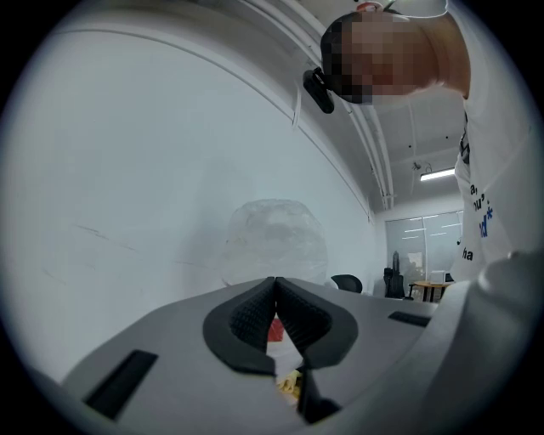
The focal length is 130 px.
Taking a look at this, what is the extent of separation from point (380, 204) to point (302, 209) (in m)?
4.327

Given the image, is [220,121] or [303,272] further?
[220,121]

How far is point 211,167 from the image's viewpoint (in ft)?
1.236

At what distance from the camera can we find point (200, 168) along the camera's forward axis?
35.2cm

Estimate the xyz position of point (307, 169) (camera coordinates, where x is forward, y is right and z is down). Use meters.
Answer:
(0.785, 0.221, -0.300)

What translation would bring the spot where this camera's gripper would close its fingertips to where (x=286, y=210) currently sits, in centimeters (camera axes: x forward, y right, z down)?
(13.1, 1.7, -6.4)

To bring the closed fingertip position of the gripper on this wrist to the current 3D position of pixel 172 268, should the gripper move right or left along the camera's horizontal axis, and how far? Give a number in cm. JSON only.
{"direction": "left", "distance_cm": 26.2}

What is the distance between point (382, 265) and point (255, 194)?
4063mm

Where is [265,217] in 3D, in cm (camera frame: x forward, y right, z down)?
(22.2, -1.3, 0.2)

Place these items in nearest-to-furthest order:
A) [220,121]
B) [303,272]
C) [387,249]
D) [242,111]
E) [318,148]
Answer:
[303,272] < [220,121] < [242,111] < [318,148] < [387,249]

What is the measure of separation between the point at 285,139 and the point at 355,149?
1.947m

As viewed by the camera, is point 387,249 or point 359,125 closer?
point 359,125

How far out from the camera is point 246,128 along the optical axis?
0.494 metres

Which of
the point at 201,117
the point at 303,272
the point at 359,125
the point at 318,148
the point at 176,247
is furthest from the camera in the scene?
the point at 359,125

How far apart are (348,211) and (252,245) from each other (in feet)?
4.509

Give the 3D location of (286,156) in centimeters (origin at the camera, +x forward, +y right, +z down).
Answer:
(65.6, 7.5, -32.1)

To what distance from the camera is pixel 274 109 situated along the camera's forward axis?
66.1 cm

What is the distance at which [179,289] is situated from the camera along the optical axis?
0.862ft

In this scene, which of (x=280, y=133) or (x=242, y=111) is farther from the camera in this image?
(x=280, y=133)

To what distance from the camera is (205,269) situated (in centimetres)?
31.8

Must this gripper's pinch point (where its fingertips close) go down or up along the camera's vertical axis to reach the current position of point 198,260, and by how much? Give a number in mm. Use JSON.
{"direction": "down", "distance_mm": 69}

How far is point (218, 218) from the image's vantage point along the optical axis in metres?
0.370

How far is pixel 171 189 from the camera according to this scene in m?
0.290

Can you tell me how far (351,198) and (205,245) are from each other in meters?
1.635

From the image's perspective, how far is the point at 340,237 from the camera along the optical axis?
3.294 ft

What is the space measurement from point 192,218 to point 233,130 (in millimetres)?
382

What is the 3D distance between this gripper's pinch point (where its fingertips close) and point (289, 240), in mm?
112
